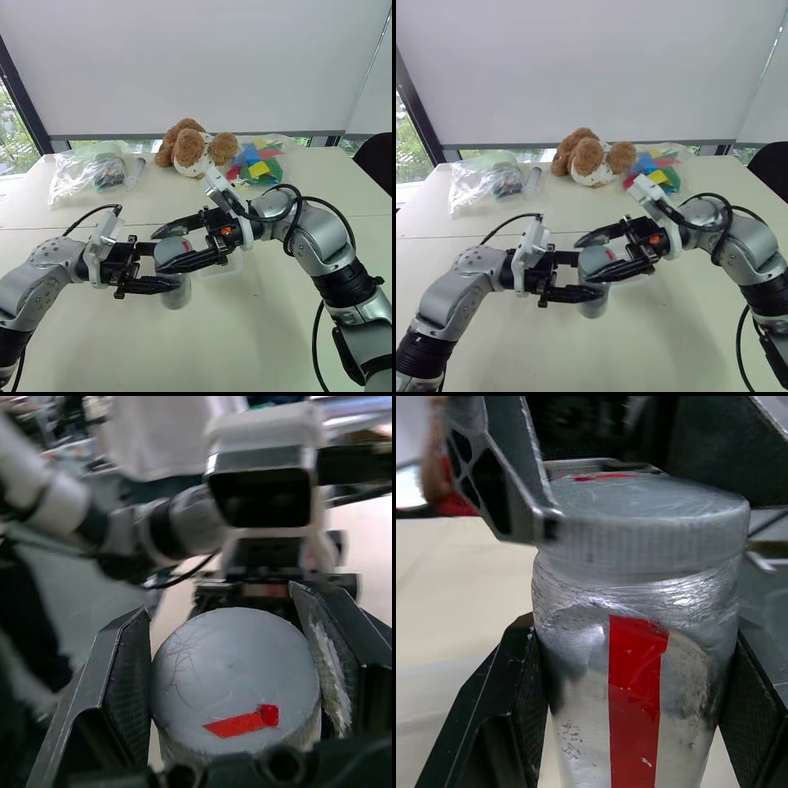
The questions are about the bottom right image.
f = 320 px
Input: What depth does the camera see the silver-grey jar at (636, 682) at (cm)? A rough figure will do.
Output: Somewhere near 7 centimetres.
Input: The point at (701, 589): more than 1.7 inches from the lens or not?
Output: yes
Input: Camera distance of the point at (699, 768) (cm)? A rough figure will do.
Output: Close to 8 centimetres.
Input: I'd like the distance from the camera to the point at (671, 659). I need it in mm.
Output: Close to 63 millimetres.
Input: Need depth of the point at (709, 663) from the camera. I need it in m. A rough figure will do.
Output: Looks like 0.07 metres.
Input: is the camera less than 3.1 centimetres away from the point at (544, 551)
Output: no
